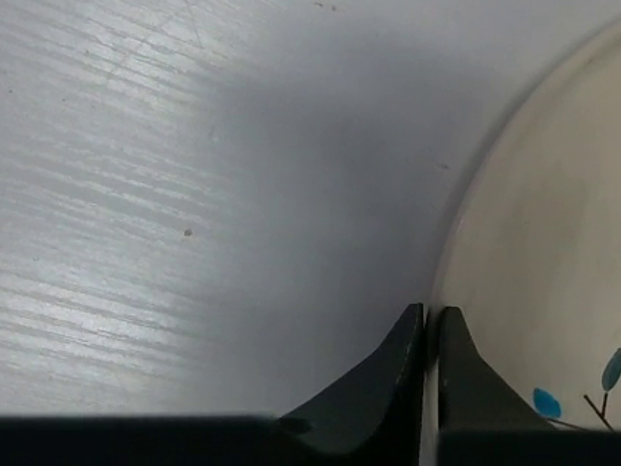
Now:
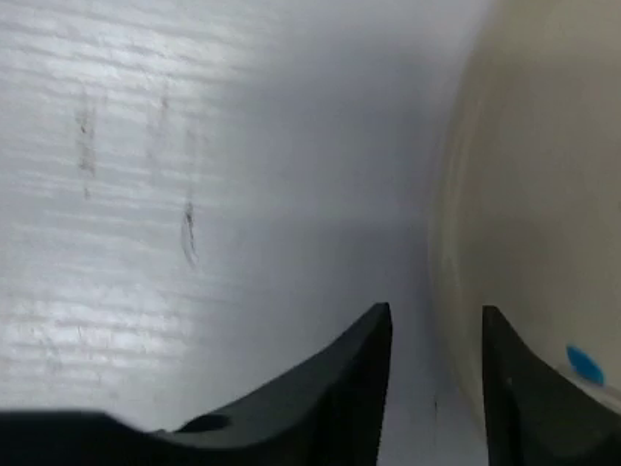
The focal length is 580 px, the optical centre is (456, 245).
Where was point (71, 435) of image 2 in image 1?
on the gripper
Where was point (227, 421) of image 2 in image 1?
on the gripper
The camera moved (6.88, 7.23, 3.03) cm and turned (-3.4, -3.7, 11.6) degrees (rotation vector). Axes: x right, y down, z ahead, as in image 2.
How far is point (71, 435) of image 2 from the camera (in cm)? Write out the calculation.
Same point in image 1: it moves with the camera, so can't triangulate
Depth ≈ 3.3 cm
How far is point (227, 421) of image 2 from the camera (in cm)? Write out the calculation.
Same point in image 1: it moves with the camera, so can't triangulate
Depth ≈ 7.4 cm
